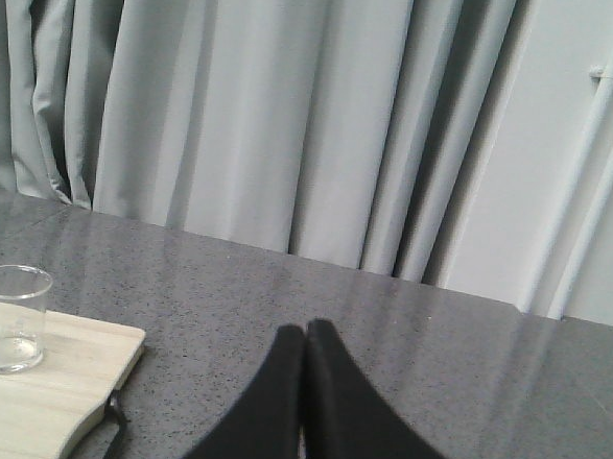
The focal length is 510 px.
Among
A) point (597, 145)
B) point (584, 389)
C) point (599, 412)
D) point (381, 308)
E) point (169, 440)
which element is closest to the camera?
point (169, 440)

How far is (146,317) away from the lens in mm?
503

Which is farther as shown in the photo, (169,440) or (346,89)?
(346,89)

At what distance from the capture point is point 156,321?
49.9 cm

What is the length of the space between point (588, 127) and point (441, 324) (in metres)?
0.336

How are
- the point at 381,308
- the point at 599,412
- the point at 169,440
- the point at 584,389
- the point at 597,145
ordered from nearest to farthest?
the point at 169,440
the point at 599,412
the point at 584,389
the point at 381,308
the point at 597,145

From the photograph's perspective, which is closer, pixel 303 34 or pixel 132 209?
pixel 303 34

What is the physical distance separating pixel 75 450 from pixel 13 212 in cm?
45.2

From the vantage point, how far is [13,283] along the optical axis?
1.172 feet

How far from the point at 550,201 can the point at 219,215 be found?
0.479 m

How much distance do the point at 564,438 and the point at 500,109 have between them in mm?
424

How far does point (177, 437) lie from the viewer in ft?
1.181

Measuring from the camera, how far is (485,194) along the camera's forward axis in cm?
73.0

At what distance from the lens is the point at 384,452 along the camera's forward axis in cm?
6.8

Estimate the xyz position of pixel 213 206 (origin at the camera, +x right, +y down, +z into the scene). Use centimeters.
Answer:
(-13.9, -3.5, 76.4)

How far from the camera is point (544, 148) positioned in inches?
27.92

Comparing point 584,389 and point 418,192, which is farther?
point 418,192

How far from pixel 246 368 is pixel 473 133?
0.480 metres

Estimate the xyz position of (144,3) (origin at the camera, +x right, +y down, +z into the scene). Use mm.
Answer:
(-210, -294, 666)

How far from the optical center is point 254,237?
2.497 ft

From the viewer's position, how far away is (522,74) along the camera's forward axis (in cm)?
68.1

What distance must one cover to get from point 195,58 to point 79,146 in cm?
20.2

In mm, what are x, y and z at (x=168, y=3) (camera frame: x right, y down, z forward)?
(-183, -300, 680)
